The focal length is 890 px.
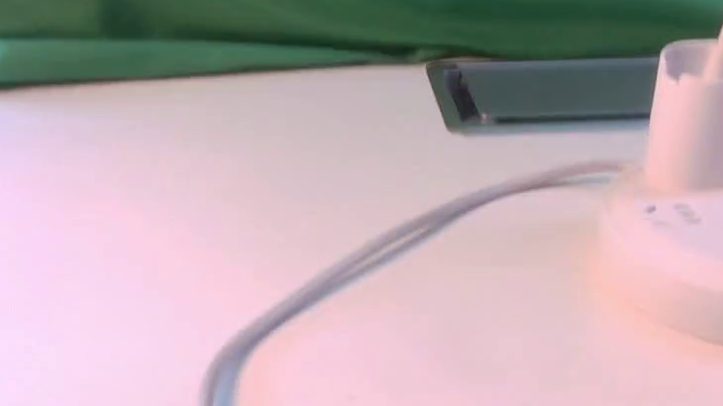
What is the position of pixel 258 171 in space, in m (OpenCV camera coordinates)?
(-0.056, -0.017, 0.503)

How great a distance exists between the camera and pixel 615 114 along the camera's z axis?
55.4cm

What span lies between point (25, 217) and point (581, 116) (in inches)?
12.71

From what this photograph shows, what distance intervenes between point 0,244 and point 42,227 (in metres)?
0.021

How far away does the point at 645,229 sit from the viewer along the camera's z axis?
38.4 centimetres

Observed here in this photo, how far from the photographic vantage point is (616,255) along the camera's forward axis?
1.275ft

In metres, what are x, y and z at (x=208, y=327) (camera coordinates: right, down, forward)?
(-0.064, 0.053, 0.382)

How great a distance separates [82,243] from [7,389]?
10.4 cm

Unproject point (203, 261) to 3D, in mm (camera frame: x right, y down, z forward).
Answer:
(-74, 28, 426)

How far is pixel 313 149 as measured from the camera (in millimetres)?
527

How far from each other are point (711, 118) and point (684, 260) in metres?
0.069

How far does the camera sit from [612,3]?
1.982 feet

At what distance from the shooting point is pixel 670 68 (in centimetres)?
40.2

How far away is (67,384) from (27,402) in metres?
0.016

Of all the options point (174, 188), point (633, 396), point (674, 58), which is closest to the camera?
point (633, 396)

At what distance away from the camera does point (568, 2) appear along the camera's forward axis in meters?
0.605

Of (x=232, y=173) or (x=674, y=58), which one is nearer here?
(x=674, y=58)

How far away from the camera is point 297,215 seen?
460mm

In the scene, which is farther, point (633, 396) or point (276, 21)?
point (276, 21)

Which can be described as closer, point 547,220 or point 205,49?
point 547,220

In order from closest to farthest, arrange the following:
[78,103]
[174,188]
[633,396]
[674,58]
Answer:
[633,396] < [674,58] < [174,188] < [78,103]

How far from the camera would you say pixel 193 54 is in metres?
0.617

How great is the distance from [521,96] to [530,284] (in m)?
0.205
